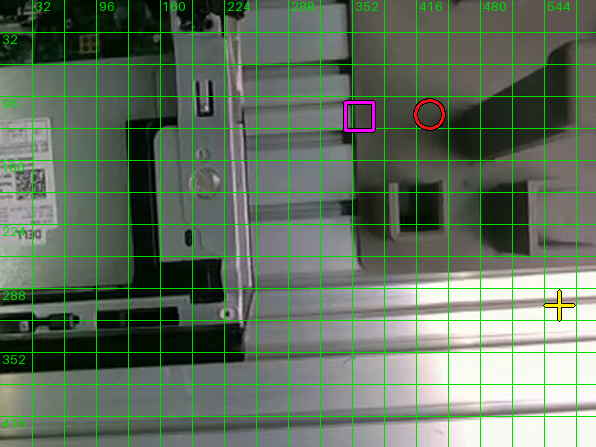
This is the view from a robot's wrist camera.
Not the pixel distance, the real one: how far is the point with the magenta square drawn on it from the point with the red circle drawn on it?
1.5 inches
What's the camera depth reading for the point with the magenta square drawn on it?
15.0 inches
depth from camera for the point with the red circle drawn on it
15.0 inches
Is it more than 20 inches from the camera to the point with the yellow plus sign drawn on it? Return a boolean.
false
